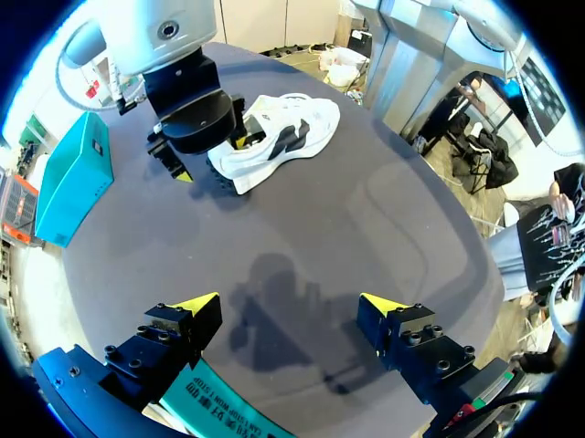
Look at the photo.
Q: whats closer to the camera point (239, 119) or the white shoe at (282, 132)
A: Point (239, 119)
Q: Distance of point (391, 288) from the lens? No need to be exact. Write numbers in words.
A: Twenty-nine centimetres
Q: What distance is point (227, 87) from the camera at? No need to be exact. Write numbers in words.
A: Forty-four centimetres
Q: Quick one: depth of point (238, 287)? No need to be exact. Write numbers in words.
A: Twenty-eight centimetres
